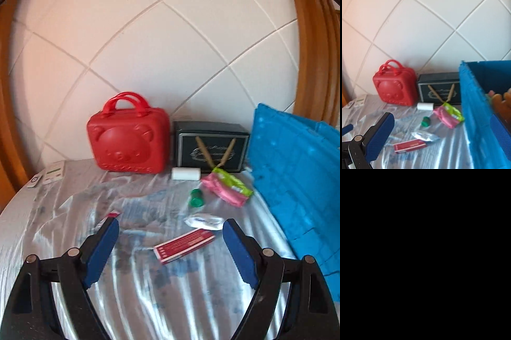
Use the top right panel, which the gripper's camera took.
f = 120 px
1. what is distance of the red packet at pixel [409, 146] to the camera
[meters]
0.460 metres.
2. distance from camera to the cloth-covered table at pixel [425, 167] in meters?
0.376 metres.
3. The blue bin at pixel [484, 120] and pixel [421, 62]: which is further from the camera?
Pixel [421, 62].
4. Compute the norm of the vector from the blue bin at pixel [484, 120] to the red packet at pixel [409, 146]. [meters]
0.370 metres.
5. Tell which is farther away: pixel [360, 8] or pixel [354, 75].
Pixel [354, 75].
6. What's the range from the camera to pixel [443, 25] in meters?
0.672 metres.
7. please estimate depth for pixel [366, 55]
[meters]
0.794 metres.
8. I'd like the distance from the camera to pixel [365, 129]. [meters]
0.591 metres.
